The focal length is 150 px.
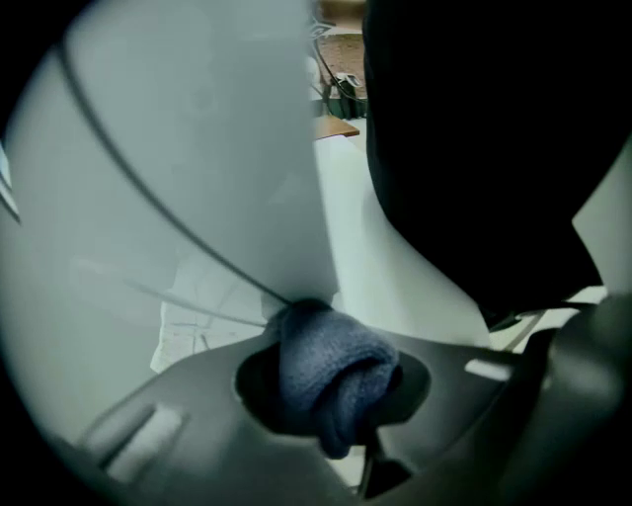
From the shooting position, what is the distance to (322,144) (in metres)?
0.50

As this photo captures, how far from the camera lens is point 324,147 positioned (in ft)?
1.59

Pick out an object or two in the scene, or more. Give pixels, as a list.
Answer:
- bunched blue cloth [331, 376]
